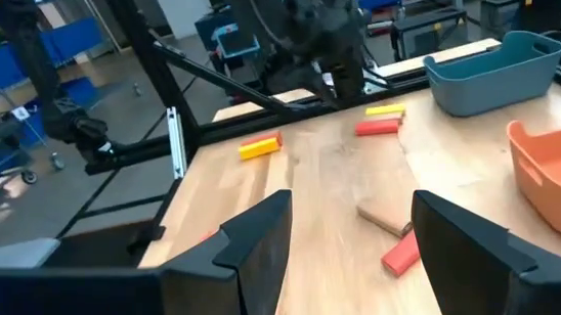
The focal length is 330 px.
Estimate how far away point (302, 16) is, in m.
0.402
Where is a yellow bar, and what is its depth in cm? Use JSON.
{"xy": [398, 107], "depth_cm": 62.8}
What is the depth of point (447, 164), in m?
0.481
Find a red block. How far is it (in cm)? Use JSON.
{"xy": [371, 127], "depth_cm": 59.7}
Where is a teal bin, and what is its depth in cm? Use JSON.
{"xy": [501, 77], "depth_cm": 52.3}
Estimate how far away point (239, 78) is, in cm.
279.9
